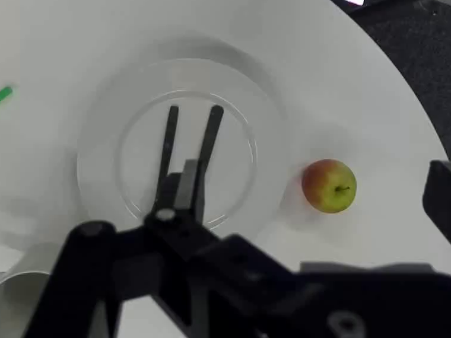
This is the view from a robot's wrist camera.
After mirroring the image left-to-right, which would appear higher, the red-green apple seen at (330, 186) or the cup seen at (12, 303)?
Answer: The red-green apple.
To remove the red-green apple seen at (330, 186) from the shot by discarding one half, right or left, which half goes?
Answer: Right.
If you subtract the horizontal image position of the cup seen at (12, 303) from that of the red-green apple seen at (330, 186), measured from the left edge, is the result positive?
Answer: Yes.
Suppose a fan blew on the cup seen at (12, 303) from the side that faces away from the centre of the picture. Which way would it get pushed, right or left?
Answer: Right.
